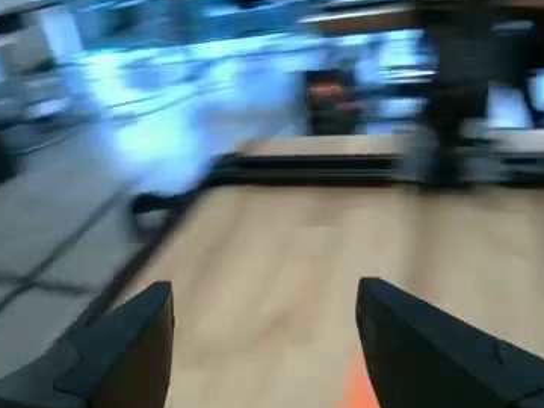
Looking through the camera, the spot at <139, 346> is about 0.07m away.
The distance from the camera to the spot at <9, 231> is 2.57m.
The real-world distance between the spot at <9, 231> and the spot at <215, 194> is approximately 2.23m.
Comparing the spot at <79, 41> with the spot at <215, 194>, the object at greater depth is the spot at <79, 41>.
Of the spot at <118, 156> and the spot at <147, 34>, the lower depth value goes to the spot at <118, 156>.
